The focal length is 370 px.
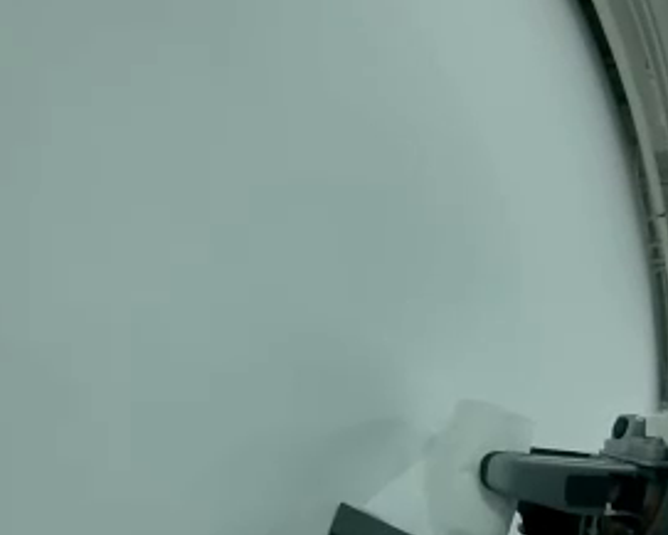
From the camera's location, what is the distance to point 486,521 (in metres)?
0.178

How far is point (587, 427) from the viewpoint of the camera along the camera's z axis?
60.4 centimetres

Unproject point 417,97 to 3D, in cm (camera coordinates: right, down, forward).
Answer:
(6.6, -14.3, 30.8)

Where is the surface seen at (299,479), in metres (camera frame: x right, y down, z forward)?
(-0.021, 0.116, 0.183)

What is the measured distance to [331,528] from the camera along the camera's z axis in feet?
0.611

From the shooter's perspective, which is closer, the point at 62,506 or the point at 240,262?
the point at 62,506

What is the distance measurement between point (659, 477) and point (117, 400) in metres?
0.296

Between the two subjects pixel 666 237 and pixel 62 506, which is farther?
pixel 666 237

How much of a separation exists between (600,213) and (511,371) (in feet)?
2.075

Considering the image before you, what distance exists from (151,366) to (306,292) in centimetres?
9.1

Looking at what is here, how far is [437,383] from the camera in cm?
27.7

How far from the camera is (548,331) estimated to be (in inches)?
18.01

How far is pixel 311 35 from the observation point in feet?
0.785

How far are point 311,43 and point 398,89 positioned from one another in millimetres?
82

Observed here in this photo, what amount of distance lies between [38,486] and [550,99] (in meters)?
0.774

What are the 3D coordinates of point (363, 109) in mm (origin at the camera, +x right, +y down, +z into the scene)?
(19, -110, 261)

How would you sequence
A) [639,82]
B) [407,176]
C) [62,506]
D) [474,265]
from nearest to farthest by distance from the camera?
1. [62,506]
2. [407,176]
3. [474,265]
4. [639,82]

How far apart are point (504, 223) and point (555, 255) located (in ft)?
0.603

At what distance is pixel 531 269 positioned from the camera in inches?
16.91

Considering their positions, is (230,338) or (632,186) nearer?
(230,338)

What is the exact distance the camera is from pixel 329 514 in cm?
19.0

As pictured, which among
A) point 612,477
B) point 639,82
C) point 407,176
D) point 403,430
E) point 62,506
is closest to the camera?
point 62,506

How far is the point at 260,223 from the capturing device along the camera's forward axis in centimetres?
19.6
